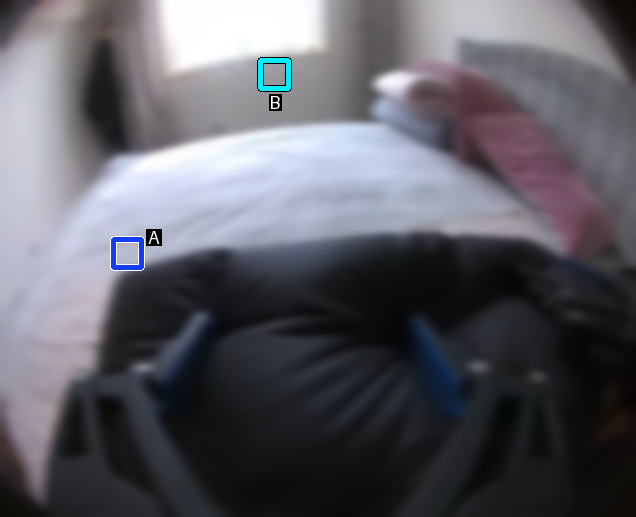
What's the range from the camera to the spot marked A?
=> around 0.42 m
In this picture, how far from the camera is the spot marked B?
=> around 1.66 m
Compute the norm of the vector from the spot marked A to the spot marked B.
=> around 1.97 m
